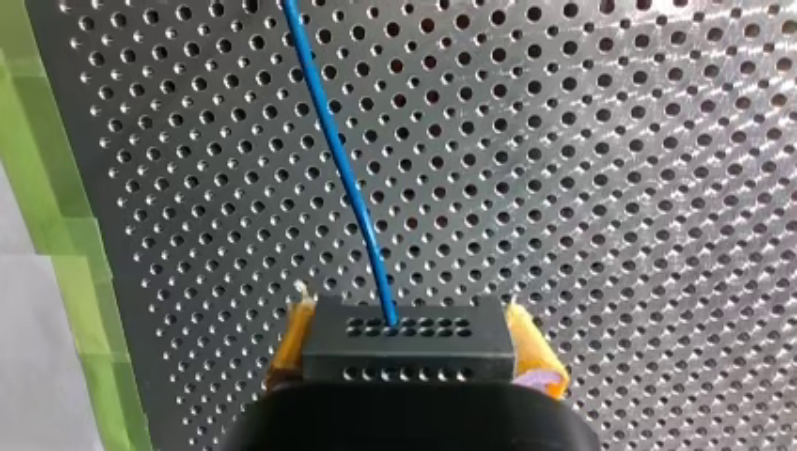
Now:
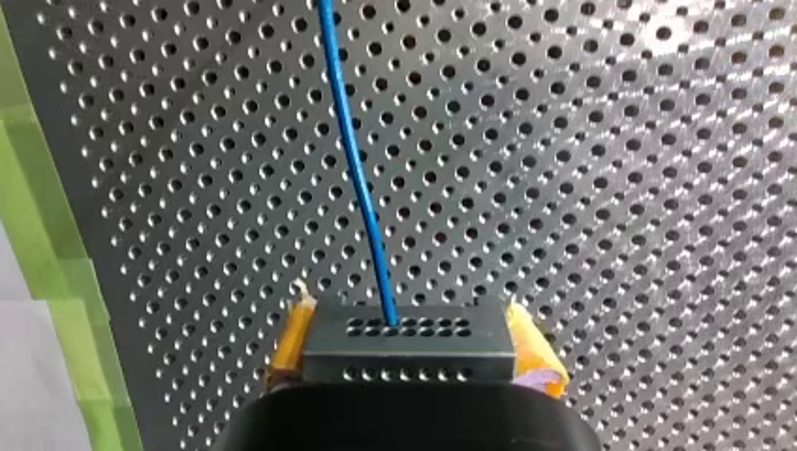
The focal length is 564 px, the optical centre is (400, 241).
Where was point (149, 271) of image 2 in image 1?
[154, 234]
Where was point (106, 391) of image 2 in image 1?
[106, 347]
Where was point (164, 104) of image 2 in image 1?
[176, 68]
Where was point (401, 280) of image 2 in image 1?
[400, 260]
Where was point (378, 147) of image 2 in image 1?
[388, 128]
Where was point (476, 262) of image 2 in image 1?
[474, 247]
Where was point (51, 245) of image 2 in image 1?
[56, 201]
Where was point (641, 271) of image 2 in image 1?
[630, 266]
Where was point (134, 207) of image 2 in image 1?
[141, 170]
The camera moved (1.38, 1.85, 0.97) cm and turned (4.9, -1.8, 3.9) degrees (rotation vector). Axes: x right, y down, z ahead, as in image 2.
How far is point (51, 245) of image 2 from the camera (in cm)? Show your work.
In image 1: (56, 201)
Lens distortion: small
Corrected for the turn = (56, 201) rotated by (-4.9, 1.8, -3.9) degrees = (80, 272)
Shift in x = 80 - 51 = 29 px
Pixels from centre = 80 - 400 = -320 px
Depth = (focal length × move right - pixels from centre × move ahead) / shift = (564 × 1.38 - (-320) × 0.97) / 29 = (778.32 - (-310.4)) / 29 = 1088.72 / 29 = 37.5 cm
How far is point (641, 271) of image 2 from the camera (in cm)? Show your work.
In image 1: (630, 266)
Lens distortion: small
Corrected for the turn = (630, 266) rotated by (-4.9, 1.8, -3.9) degrees = (655, 299)
Shift in y = 299 - 271 = 28 px
Pixels from centre = 299 - 241 = 58 px
Depth = (focal length × move down - pixels from centre × move ahead) / shift = (564 × 1.85 - 58 × 0.97) / 28 = (1043.4 - 56.26) / 28 = 987.14 / 28 = 35.3 cm
